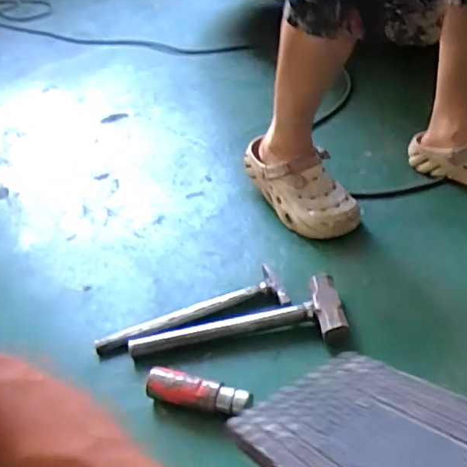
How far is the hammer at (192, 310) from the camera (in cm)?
85.1
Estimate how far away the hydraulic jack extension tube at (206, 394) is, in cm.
71.4
